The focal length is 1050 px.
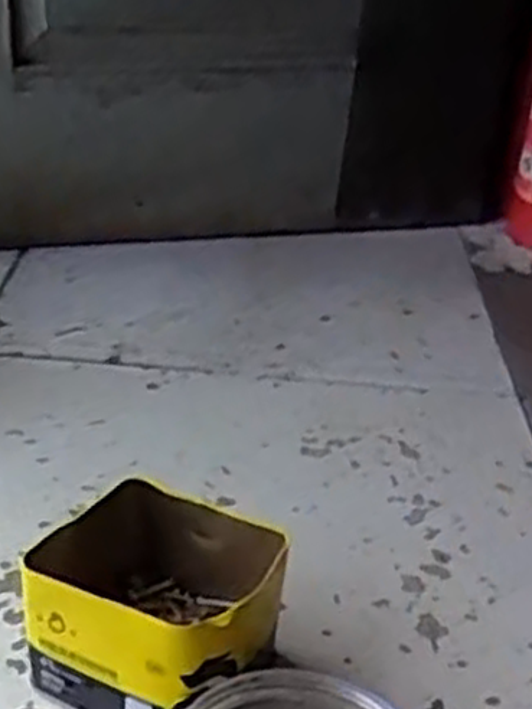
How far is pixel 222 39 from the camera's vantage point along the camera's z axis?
116.7cm

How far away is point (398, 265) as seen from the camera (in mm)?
1213

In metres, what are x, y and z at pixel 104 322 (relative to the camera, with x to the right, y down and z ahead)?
(-0.159, -0.032, 1.038)

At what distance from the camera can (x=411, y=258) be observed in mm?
1233

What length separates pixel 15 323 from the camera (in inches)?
40.10

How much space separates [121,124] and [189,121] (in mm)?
78

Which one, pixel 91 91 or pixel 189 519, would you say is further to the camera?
pixel 91 91

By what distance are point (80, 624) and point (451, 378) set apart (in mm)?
529

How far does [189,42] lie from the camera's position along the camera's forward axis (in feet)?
3.826

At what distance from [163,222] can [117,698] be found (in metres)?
0.758

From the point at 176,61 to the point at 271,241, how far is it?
0.220 meters

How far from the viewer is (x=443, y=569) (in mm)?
725

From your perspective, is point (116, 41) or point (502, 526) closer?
point (502, 526)

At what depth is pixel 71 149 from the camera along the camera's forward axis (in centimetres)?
119.0

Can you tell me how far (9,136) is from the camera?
44.71 inches

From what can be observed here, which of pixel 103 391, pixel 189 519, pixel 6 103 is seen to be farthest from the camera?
pixel 6 103

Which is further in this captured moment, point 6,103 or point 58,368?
point 6,103

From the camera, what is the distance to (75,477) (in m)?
0.790

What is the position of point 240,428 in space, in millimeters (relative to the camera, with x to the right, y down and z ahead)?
(-22, 62, 881)

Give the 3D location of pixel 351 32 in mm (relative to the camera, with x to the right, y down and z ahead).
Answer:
(87, -334, 1160)

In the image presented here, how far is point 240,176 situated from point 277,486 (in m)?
0.510

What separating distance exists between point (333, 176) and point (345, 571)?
0.636 metres

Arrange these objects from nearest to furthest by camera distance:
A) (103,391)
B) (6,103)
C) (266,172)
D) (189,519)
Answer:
(189,519) < (103,391) < (6,103) < (266,172)
